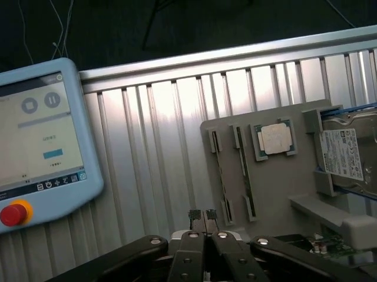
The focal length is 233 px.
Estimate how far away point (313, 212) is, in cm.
29.6
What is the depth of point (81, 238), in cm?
37.0
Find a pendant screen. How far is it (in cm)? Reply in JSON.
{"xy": [35, 128], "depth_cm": 34.0}
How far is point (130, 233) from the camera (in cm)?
36.9
